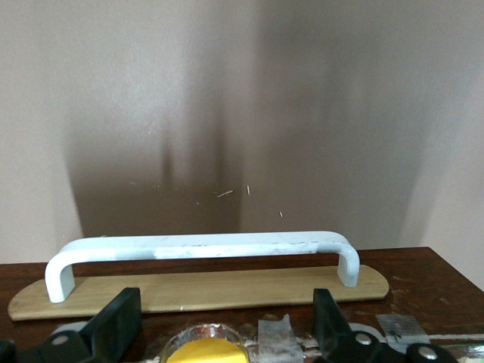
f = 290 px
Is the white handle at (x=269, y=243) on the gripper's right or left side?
right
